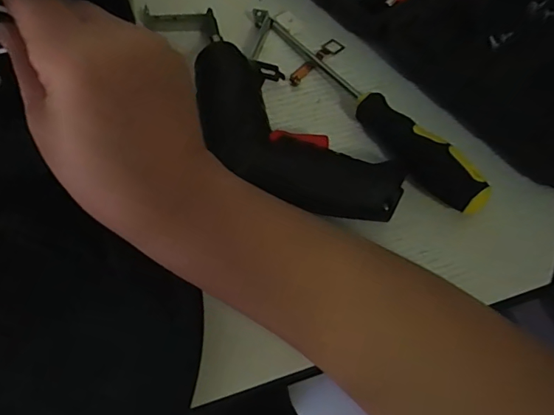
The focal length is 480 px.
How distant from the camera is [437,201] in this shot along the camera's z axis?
12.24 inches

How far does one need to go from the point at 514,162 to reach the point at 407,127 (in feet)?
0.26

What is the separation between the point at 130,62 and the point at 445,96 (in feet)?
0.82

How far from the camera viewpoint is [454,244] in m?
0.30

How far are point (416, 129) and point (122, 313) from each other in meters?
0.22

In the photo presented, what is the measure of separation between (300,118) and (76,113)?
0.639 ft

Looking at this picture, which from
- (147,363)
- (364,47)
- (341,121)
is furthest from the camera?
(364,47)

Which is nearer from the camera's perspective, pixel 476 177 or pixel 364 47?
pixel 476 177

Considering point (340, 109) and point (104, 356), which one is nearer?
point (104, 356)

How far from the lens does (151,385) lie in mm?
268

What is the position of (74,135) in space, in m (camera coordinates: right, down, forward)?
(-0.077, -0.027, 0.182)

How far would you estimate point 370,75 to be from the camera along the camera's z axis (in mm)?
368

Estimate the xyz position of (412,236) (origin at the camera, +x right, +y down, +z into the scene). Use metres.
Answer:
(0.086, 0.018, 0.305)

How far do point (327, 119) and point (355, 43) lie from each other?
0.08 m

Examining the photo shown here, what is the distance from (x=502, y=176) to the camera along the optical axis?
32.5 cm

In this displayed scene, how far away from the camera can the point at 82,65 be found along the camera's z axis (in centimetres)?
16.9

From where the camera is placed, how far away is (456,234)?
0.30 meters

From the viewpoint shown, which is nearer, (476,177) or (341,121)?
(476,177)

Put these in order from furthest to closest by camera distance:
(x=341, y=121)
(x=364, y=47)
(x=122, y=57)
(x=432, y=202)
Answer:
(x=364, y=47) → (x=341, y=121) → (x=432, y=202) → (x=122, y=57)

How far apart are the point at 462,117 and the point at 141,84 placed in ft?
0.82

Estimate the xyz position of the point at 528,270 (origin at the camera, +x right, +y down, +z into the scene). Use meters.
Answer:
(0.153, 0.038, 0.292)

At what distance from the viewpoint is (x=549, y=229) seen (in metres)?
0.31

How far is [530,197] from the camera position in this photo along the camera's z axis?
12.48 inches
